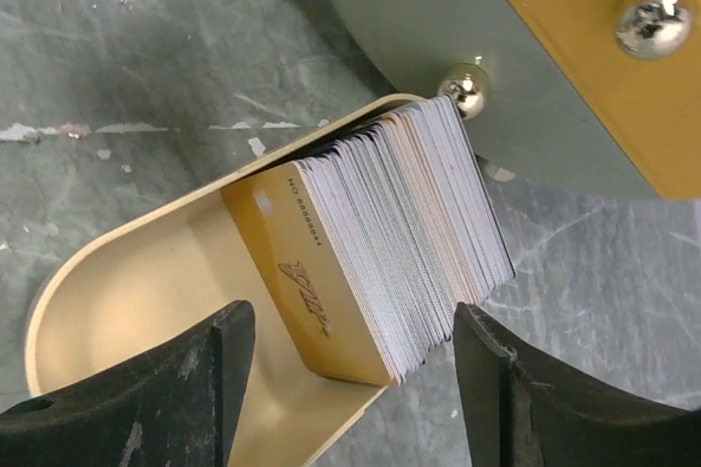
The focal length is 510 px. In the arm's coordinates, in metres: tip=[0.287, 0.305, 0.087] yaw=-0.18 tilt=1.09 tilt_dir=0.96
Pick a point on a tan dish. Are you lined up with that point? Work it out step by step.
Tan dish: pixel (155, 276)
Spot straight below the gripper: (240, 306)
Error right in the picture ≈ -0.035 m
Error up in the picture ≈ 0.012 m
Picture right, in the arm's axes = (cos(yaw), sin(yaw)) = (cos(-0.18), sin(-0.18)) = (0.984, -0.179)
Picture up, in the arm's axes = (-sin(yaw), cos(yaw)) = (0.179, 0.984)
Move = error right · picture right + error up · picture up = -0.035 · (0.984, -0.179) + 0.012 · (0.179, 0.984) = (-0.032, 0.018) m
Target = tip + move = (0.287, 0.305) + (-0.032, 0.018) = (0.255, 0.323) m
Distance to move = √((-0.032)² + 0.018²) = 0.037 m
Lined up (within 0.02 m)? 0.037 ≥ 0.02, so no
